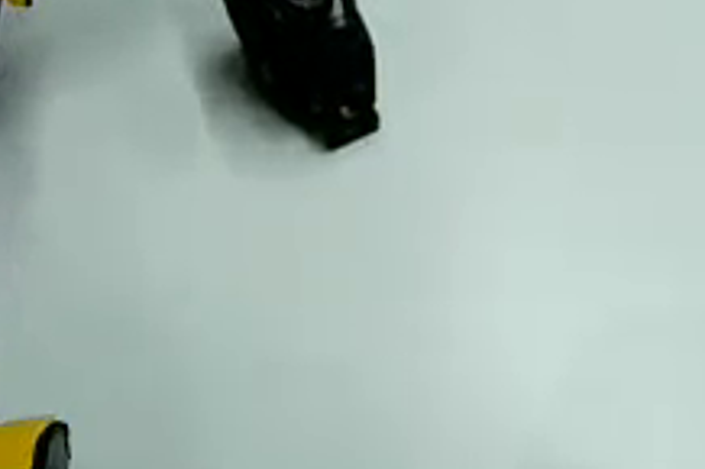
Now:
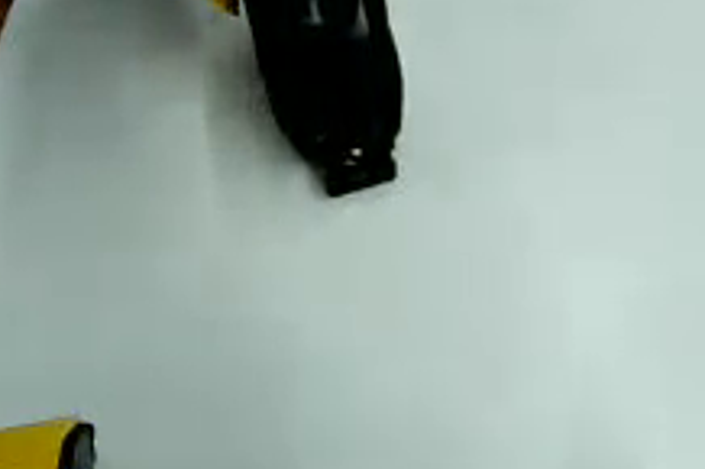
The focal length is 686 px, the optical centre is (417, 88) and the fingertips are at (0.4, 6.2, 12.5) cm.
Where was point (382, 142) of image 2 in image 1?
[365, 98]
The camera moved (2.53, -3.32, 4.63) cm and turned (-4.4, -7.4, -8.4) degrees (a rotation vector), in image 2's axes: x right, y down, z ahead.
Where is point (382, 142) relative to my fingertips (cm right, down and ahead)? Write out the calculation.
In image 1: (365, 98)
Lens distortion: small
Corrected for the turn = (365, 98) rotated by (4.4, 7.4, 8.4) degrees = (456, 44)
Parallax in y = 44 − 142 = -98 px
Pixels from centre = 44 − 88 = -44 px
Depth = (focal length × move down − pixels from centre × move ahead) ÷ parallax = (686 × (-3.32) − (-44) × 4.63) ÷ (-98) = (-2277.52 − (-203.72)) ÷ (-98) = -2073.8 ÷ (-98) = 21.2 cm
Right of the camera = (x − centre x) × depth ÷ focal length = (382 − 417) × 21.2 ÷ 686 = -1.1 cm
Down from the camera = (y − centre y) × depth ÷ focal length = (142 − 88) × 21.2 ÷ 686 = 1.7 cm
From the fingertips = (right, down, depth) − fingertips = (-1.1, 1.7, 21.2) − (0.4, 6.2, 12.5) = (-1.5, -4.5, 8.7) cm
Would the fingertips close on that exact spot? no
